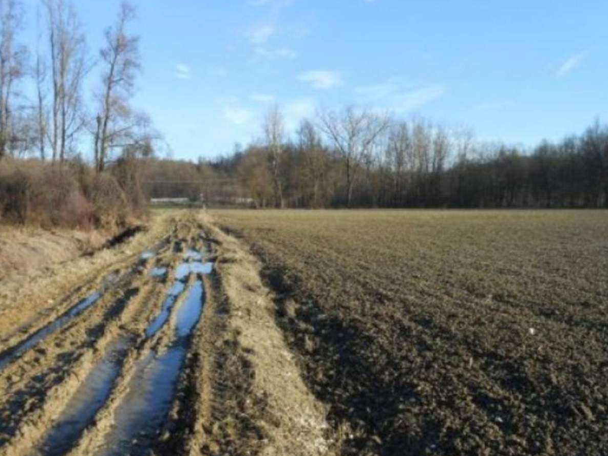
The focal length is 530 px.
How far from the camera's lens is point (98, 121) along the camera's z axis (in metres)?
38.5

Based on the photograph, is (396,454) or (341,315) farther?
(341,315)

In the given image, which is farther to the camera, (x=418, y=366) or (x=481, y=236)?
(x=481, y=236)

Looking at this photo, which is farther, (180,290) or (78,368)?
(180,290)

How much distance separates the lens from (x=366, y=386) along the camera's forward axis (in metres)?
7.01

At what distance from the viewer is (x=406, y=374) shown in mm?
7200

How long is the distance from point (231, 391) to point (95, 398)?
1.68 m

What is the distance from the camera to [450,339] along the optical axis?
8594mm

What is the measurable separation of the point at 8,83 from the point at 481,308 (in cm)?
3511

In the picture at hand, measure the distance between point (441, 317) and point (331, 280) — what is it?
4.93 metres

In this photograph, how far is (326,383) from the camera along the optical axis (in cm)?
728

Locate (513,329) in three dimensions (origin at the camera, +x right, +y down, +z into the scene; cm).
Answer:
(355, 173, 902)

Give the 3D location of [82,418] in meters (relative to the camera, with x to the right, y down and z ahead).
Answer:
(-2.49, 2.14, 5.88)

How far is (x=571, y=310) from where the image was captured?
1047cm

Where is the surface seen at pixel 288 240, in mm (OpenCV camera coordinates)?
(-799, 638, 27767)

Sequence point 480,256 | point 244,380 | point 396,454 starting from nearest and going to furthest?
point 396,454, point 244,380, point 480,256

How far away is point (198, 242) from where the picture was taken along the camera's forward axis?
2759 centimetres

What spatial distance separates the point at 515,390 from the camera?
6.51 m

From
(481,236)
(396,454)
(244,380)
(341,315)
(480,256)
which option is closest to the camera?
(396,454)

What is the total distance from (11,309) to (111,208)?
70.8 feet

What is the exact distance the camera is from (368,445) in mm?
5439

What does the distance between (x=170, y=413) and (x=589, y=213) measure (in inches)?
2490

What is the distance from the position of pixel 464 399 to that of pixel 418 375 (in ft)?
2.91
